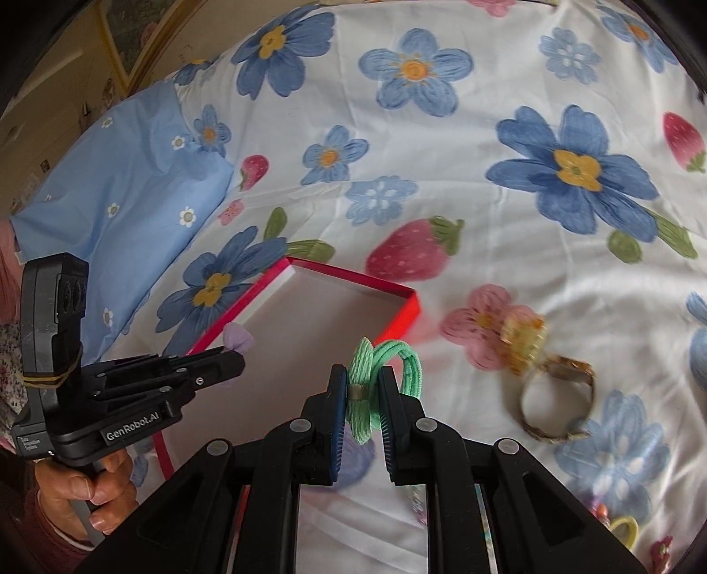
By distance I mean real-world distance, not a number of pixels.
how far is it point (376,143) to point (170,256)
approx. 52.2 cm
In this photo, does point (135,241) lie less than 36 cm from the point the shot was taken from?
no
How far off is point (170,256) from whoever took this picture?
approx. 53.1 cm
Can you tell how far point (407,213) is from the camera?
approx. 34.9 cm
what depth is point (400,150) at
approx. 40.2 cm
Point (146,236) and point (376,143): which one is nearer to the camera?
point (376,143)
